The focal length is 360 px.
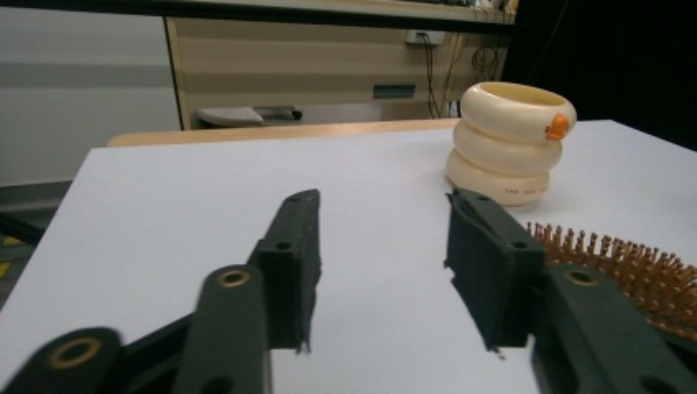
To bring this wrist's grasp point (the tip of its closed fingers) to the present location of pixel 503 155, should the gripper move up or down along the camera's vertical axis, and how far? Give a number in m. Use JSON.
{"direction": "up", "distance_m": 0.045}

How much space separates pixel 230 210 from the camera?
300mm

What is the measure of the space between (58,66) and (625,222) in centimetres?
149.8

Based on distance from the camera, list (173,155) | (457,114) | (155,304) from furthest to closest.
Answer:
(457,114), (173,155), (155,304)

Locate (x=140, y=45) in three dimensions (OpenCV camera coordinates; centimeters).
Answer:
(-69.7, -50.8, 118.0)

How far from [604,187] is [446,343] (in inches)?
12.66

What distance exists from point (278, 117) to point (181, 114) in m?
0.85

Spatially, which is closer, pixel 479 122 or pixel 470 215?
pixel 470 215

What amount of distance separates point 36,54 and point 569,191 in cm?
146.6

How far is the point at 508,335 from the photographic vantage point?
76 millimetres

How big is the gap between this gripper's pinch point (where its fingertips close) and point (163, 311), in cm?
16.2

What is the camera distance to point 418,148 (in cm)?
45.3

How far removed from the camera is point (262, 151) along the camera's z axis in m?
0.41

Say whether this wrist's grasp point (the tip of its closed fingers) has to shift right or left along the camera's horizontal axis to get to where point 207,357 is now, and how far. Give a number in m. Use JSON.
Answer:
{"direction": "left", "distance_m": 0.029}

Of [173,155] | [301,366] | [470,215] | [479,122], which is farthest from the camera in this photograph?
[173,155]

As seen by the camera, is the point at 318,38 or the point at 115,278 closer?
the point at 115,278

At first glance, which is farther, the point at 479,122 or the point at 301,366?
the point at 479,122

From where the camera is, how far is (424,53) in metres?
1.58

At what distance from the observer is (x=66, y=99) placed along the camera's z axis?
1.18m

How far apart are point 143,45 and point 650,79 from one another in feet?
5.78

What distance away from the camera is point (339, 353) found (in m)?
0.19

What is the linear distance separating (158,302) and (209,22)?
1283 mm

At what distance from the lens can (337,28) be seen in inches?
54.95

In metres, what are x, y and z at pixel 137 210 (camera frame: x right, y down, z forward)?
(-0.172, 0.011, 0.288)

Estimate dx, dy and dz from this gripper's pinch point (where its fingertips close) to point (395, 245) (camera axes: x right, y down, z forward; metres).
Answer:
(0.026, 0.030, 0.167)

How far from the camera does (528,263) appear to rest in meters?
0.07

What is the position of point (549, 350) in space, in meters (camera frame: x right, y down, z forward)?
(0.038, 0.029, 0.067)
